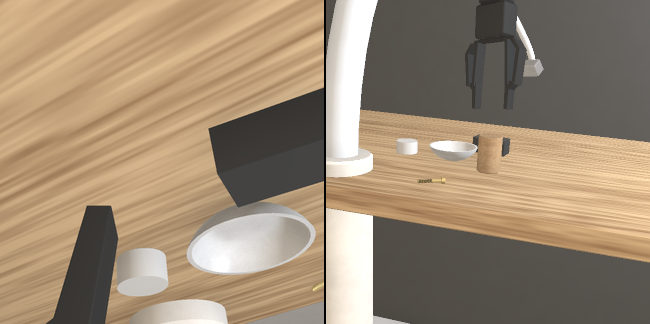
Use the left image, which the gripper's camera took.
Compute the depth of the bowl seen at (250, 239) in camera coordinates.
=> 11.3 inches
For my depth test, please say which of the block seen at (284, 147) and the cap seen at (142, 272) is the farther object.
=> The cap
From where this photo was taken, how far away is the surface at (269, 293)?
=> 15.1 inches
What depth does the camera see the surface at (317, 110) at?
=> 7.2 inches
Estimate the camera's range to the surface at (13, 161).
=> 8.3 inches
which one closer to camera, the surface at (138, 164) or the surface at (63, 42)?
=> The surface at (63, 42)
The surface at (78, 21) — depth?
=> 6.1 inches
